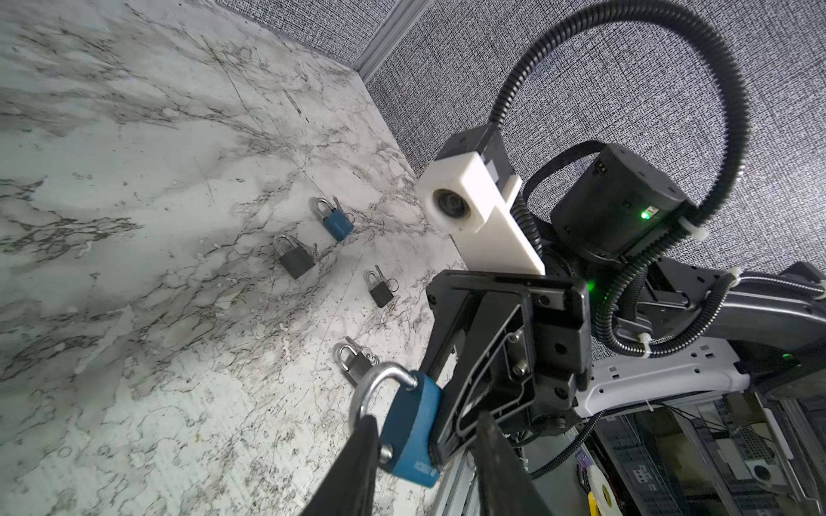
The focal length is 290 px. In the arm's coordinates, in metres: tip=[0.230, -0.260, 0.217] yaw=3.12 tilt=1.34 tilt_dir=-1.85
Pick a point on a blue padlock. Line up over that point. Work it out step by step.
Blue padlock: pixel (337, 222)
Spot straight below the gripper: (422, 432)
Offset right in the picture ≈ 0.033 m, after correcting for the viewing angle (in raw pixels, the point is left of the landing spot)
Offset up in the picture ≈ 0.292 m
Picture right, in the arm's axes = (cos(yaw), sin(yaw)) = (cos(3.12), sin(3.12)) = (-1.000, 0.022)
Picture up, in the arm's axes = (-sin(yaw), cos(yaw)) = (-0.022, -1.000)
Move = offset right · picture right + offset up · picture up = 0.033 · (-1.000, 0.022) + 0.292 · (-0.022, -1.000) = (-0.039, -0.291) m
Goal = tip + move = (0.230, -0.260) + (-0.039, -0.291) = (0.191, -0.551) m
Distance to move = √((-0.039)² + (-0.291)²) = 0.294 m
Already lined up (within 0.02 m)? 0.294 ≥ 0.02, so no
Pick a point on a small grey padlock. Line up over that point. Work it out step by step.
Small grey padlock: pixel (380, 291)
Spot straight below the gripper: (422, 432)
Offset right in the picture ≈ 0.126 m, after correcting for the viewing angle (in raw pixels, the point is left of the landing spot)
Offset up in the picture ≈ 0.237 m
Picture right, in the arm's axes = (cos(yaw), sin(yaw)) = (cos(3.12), sin(3.12)) = (-1.000, 0.022)
Picture up, in the arm's axes = (-sin(yaw), cos(yaw)) = (-0.022, -1.000)
Move = offset right · picture right + offset up · picture up = 0.126 · (-1.000, 0.022) + 0.237 · (-0.022, -1.000) = (-0.131, -0.234) m
Goal = tip + move = (0.230, -0.260) + (-0.131, -0.234) = (0.099, -0.494) m
Distance to move = √((-0.131)² + (-0.234)²) = 0.268 m
Already lined up (within 0.02 m)? 0.268 ≥ 0.02, so no
